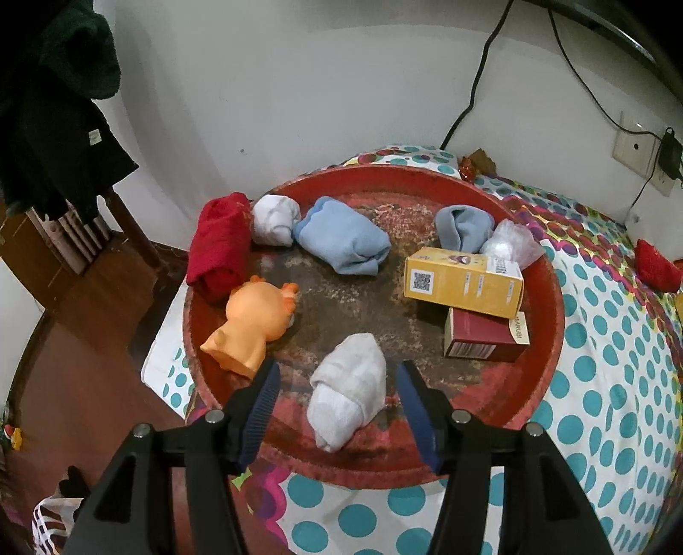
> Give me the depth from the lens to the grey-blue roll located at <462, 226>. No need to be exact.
The distance between the camera and the grey-blue roll located at <462, 226> comes out to 206 mm.
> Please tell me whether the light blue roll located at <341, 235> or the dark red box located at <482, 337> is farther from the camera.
Of the light blue roll located at <341, 235> and the dark red box located at <482, 337>, the one farther from the camera is the light blue roll.
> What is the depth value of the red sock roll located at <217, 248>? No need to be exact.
The image puts the red sock roll located at <217, 248> at a depth of 185 mm.
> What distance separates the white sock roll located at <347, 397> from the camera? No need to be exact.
The camera is separated from the white sock roll located at <347, 397> by 143 mm.
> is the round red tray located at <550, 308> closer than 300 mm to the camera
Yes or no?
yes
